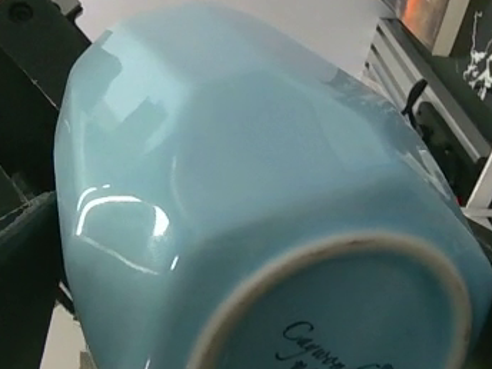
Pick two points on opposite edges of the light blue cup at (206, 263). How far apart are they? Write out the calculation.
Physical size ≈ 6.3 cm
Endpoints: (84, 328), (426, 149)
Size in the image = √((426 − 84)² + (328 − 149)²) = 386 px
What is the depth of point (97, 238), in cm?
8.8
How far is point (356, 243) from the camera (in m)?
0.07
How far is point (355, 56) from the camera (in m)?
0.85
